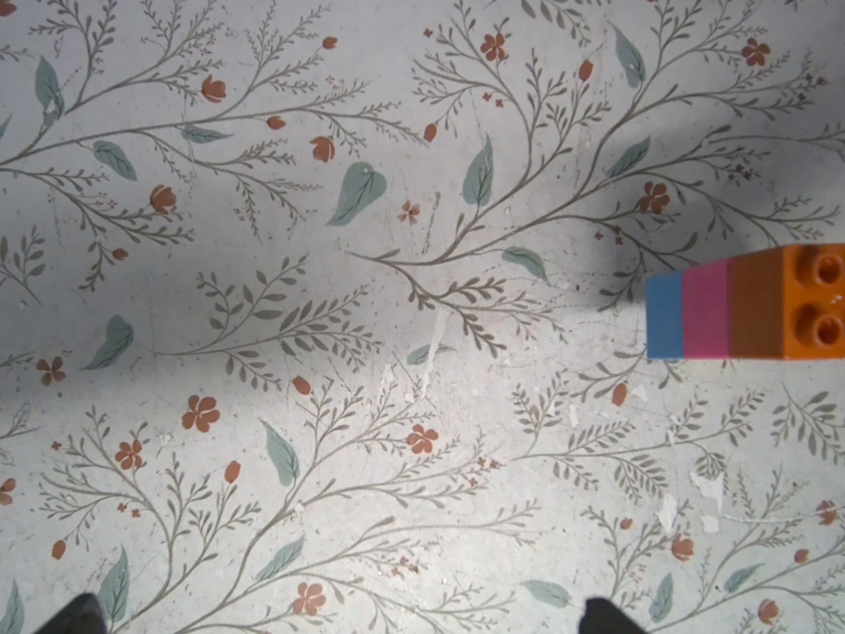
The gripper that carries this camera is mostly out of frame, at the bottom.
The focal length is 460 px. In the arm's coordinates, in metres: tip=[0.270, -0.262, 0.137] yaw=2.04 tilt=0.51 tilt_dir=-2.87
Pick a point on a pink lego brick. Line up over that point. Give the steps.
Pink lego brick: pixel (708, 278)
Spot straight below the gripper: (327, 485)
Offset right in the picture ≈ 0.128 m
Offset up in the picture ≈ 0.080 m
Picture right, in the arm's axes = (cos(yaw), sin(yaw)) = (cos(2.04), sin(2.04)) = (-0.452, 0.892)
Picture up, in the arm's axes = (-sin(yaw), cos(yaw)) = (-0.892, -0.452)
Move = offset right × picture right + offset up × picture up = 0.128 × (-0.452, 0.892) + 0.080 × (-0.892, -0.452) = (-0.129, 0.078) m
New position = tip + move = (0.270, -0.262) + (-0.129, 0.078) = (0.141, -0.184) m
Distance to move = √((-0.129)² + 0.078²) = 0.151 m
Already lined up (within 0.02 m)? 0.151 ≥ 0.02, so no
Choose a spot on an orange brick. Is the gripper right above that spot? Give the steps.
Orange brick: pixel (808, 295)
Spot straight below the gripper: (327, 485)
Offset right in the picture ≈ 0.134 m
Offset up in the picture ≈ 0.069 m
Picture right, in the arm's axes = (cos(yaw), sin(yaw)) = (cos(2.04), sin(2.04)) = (-0.452, 0.892)
Picture up, in the arm's axes = (-sin(yaw), cos(yaw)) = (-0.892, -0.452)
Move = offset right × picture right + offset up × picture up = 0.134 × (-0.452, 0.892) + 0.069 × (-0.892, -0.452) = (-0.122, 0.088) m
New position = tip + move = (0.270, -0.262) + (-0.122, 0.088) = (0.148, -0.174) m
Distance to move = √((-0.122)² + 0.088²) = 0.150 m
Lined up (within 0.02 m)? 0.150 ≥ 0.02, so no
